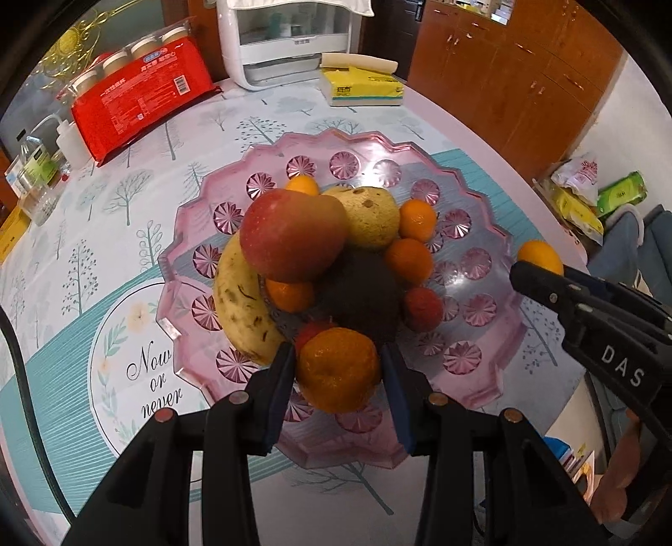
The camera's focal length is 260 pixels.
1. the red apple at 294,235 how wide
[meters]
Just about 0.065 m.
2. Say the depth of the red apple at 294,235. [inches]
It's about 5.5 in away.
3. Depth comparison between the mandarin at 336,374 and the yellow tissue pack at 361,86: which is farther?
The yellow tissue pack is deeper.
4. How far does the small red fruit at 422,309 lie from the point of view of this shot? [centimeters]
Estimated at 17.7 cm.
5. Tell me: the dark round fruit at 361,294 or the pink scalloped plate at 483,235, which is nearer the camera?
Going with the dark round fruit.
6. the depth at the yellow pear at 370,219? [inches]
The yellow pear at 370,219 sits about 7.0 in away.
